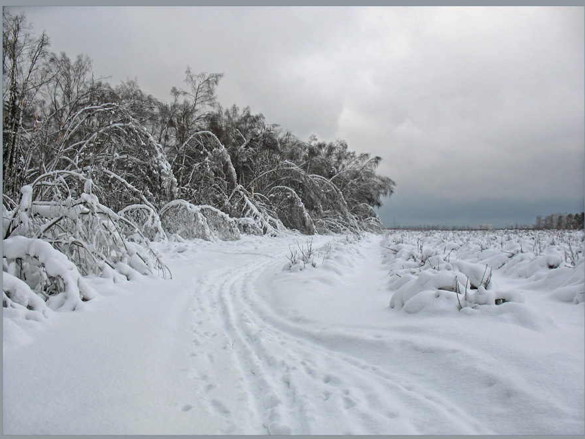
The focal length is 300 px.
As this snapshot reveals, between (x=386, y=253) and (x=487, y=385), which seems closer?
(x=487, y=385)

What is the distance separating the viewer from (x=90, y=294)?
140 inches

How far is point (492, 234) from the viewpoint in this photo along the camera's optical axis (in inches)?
777

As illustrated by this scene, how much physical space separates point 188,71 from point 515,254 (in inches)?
572

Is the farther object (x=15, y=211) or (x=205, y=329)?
(x=15, y=211)

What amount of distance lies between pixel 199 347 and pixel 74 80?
953cm

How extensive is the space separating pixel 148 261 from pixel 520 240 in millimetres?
11856

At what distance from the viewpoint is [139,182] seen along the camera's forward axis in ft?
37.1

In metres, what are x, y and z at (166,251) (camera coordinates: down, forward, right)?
(0.82, 7.65, -3.18)

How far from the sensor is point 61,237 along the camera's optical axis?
419 centimetres

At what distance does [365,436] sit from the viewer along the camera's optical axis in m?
1.45

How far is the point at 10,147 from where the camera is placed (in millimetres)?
5383

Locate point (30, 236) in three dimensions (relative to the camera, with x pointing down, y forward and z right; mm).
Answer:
(221, 3912, -3383)

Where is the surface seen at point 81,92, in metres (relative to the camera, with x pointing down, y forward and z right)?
(-3.58, 8.52, -5.93)

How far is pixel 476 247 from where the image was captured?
28.2ft

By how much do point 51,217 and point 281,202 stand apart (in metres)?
14.0

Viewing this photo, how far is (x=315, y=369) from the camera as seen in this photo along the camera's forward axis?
6.92ft

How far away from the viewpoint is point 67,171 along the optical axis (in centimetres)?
471

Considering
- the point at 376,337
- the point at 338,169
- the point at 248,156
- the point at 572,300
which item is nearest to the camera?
the point at 376,337

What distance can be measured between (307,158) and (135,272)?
21.0 m

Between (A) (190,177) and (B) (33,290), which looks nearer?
(B) (33,290)

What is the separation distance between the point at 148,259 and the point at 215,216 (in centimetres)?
643

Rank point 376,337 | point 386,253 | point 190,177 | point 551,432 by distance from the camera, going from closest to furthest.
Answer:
point 551,432 → point 376,337 → point 386,253 → point 190,177
